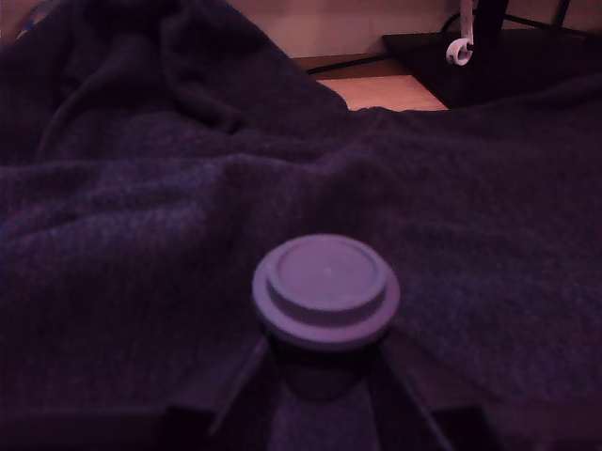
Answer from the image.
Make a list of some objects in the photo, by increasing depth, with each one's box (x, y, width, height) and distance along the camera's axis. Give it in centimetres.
dark gray cloth: [0, 0, 602, 413], 19.2 cm
white plastic hook: [446, 0, 28, 66], 33.0 cm
black monitor stand: [382, 0, 220, 108], 34.0 cm
black cable: [440, 13, 160, 26], 40.7 cm

